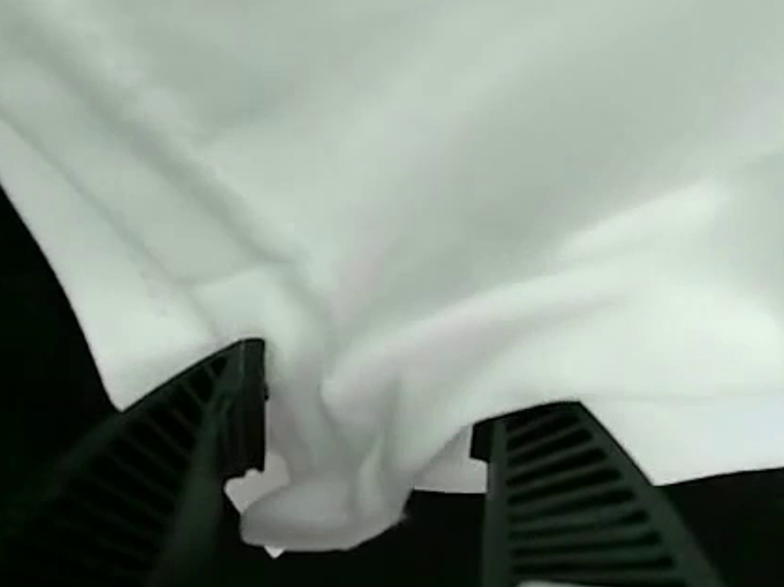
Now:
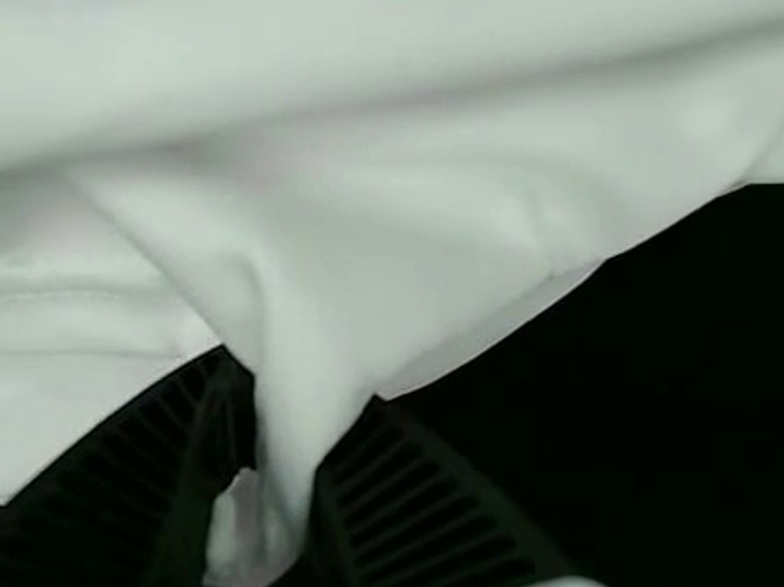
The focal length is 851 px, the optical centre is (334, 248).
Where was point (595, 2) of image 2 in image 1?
out of view
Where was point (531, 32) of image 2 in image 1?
out of view
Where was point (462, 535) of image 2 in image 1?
on the gripper
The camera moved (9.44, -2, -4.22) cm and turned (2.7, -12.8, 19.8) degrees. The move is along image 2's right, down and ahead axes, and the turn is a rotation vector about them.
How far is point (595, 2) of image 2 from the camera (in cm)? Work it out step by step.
In image 1: out of view, so can't triangulate
Depth ≈ 13.0 cm
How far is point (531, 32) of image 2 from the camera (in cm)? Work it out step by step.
In image 1: out of view, so can't triangulate
Depth ≈ 13.2 cm
